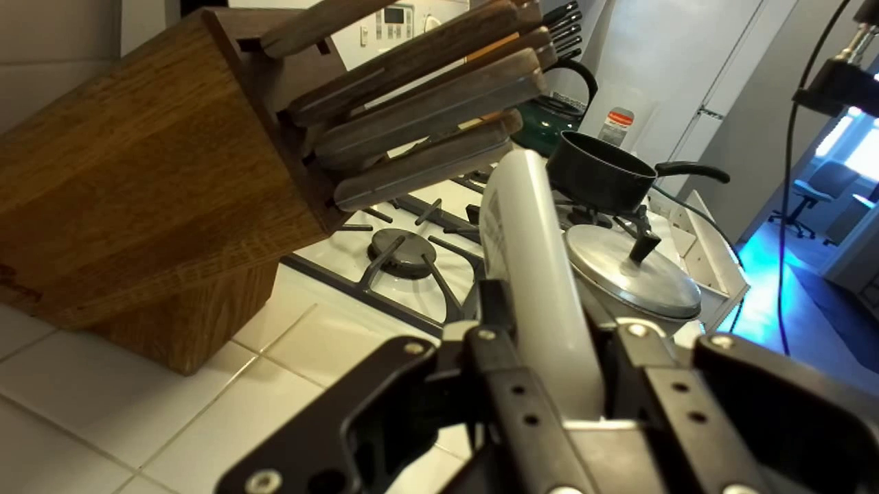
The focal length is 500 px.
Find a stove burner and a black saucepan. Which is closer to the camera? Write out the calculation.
Stove burner: at (401, 252), depth ≈ 58.3 cm
Black saucepan: at (605, 171), depth ≈ 83.1 cm
Compare the depths: 58.3 < 83.1
Closer to the camera: stove burner
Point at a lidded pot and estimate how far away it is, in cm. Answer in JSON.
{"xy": [632, 275], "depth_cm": 51.3}
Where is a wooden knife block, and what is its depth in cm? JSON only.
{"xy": [158, 186], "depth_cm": 26.9}
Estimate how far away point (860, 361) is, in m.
3.081
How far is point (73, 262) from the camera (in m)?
0.308
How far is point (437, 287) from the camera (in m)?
0.575
